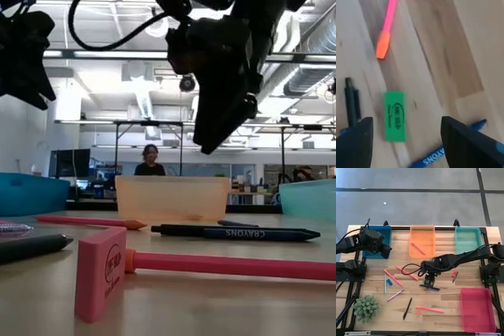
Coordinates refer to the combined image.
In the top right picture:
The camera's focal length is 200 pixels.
Query: Can you estimate how long the green eraser located at (395, 115) is?
(a) 49 millimeters
(b) 70 millimeters
Result: a
Query: Depth of the green eraser located at (395, 115) from the viewer?
(a) 41 millimeters
(b) 193 millimeters
(c) 89 millimeters
(d) 19 millimeters
Result: b
Query: Hey, how wide's the green eraser located at (395, 115)?
(a) 20 millimeters
(b) 37 millimeters
(c) 68 millimeters
Result: a
